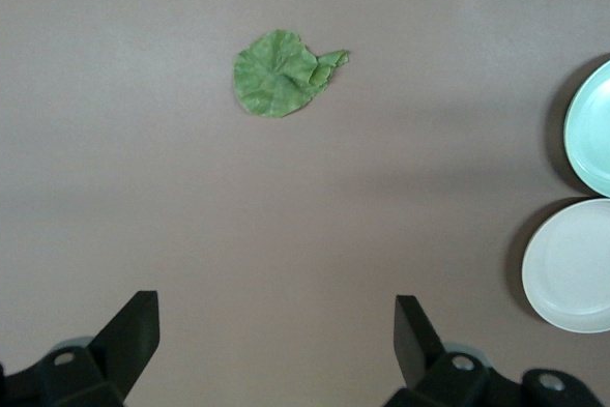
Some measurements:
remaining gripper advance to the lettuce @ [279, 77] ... 38 cm
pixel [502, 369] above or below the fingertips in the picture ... below
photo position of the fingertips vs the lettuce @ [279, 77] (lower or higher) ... lower
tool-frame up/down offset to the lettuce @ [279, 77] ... 14 cm up
